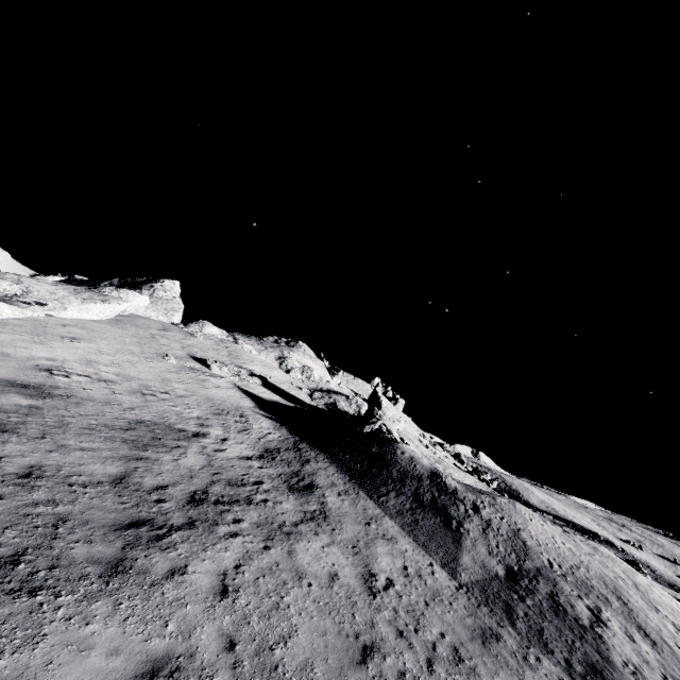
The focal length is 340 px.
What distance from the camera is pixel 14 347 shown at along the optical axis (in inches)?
639

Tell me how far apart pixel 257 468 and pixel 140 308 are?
30.5 meters

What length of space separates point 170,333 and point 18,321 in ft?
45.6

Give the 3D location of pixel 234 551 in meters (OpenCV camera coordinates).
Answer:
(-2.63, 5.27, 8.46)

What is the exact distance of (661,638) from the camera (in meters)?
12.3

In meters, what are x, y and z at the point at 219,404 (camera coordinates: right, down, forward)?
(-7.95, 4.24, 22.42)

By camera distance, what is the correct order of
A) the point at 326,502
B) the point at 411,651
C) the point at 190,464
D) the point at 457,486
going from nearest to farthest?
the point at 411,651 < the point at 190,464 < the point at 326,502 < the point at 457,486

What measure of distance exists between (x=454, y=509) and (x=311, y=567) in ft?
32.3

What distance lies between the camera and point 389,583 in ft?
32.2

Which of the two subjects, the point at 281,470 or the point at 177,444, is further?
the point at 281,470

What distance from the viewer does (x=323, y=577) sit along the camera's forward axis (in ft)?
29.1

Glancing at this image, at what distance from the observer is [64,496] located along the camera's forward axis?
8.14 meters

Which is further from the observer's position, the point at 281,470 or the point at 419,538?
the point at 281,470

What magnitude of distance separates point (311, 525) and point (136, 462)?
630cm

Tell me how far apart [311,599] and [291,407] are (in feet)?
71.3

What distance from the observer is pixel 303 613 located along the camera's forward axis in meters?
7.17

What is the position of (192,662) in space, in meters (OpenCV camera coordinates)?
(-2.22, 4.87, 5.14)

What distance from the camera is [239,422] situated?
21.1 metres

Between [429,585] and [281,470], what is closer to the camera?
[429,585]

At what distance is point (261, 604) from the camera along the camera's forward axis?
275 inches

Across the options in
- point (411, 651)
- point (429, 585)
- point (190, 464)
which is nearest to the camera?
point (411, 651)

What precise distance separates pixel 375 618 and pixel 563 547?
14.1 meters

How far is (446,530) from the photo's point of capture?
47.6 feet
